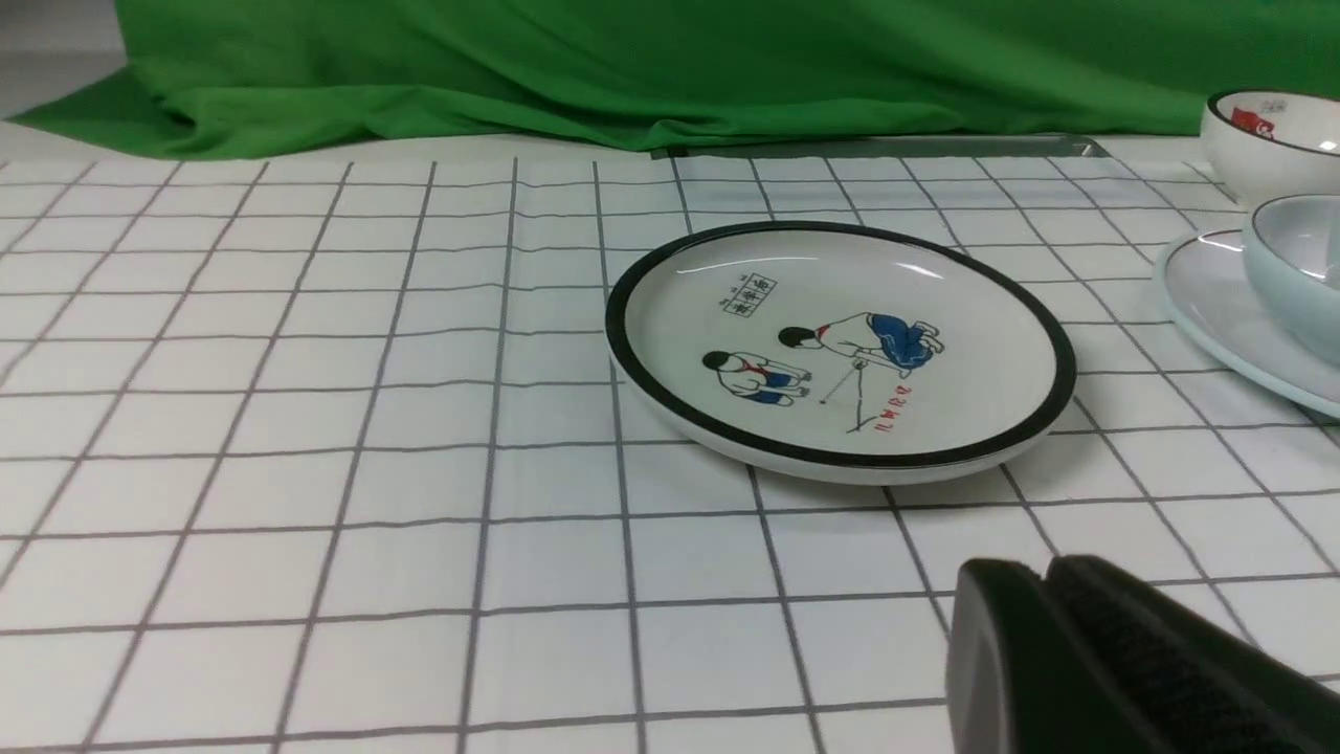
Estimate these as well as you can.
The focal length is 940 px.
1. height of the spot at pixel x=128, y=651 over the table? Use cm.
0.0 cm
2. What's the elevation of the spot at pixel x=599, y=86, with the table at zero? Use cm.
3.0 cm
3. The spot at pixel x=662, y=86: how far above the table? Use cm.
3.1 cm
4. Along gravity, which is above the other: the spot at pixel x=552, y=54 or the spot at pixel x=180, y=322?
the spot at pixel x=552, y=54
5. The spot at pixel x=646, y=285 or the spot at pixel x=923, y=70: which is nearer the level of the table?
the spot at pixel x=646, y=285
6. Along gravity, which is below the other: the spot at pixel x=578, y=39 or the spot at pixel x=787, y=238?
the spot at pixel x=787, y=238
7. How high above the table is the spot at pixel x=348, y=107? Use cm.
1.8 cm
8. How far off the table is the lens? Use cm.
22.5 cm
